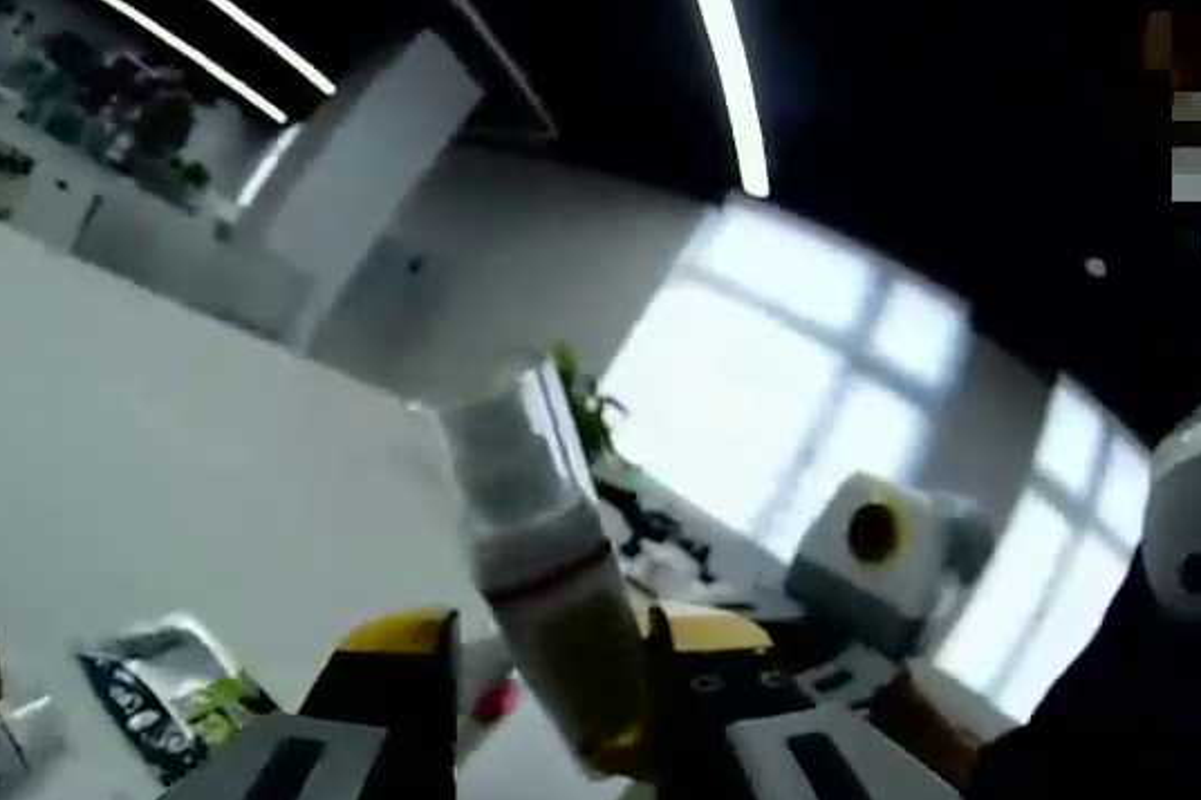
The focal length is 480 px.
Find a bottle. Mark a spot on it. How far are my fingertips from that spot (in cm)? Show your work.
Where the fingertips would meet: at (529, 590), depth ≈ 12.4 cm
Bottle: at (545, 561), depth ≈ 8.3 cm
Forward = object depth − fingertip depth = 8.3 − 12.4 = -4.1 cm
Right of the fingertips ≈ 0.4 cm
Down from the fingertips ≈ -2.3 cm
Distance = √(forward² + right² + down²) = √((-4.1)² + 0.4² + (-2.3)²) = 4.7 cm
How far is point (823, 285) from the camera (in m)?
2.167
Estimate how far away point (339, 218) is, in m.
2.411
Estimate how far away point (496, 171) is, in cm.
309.3
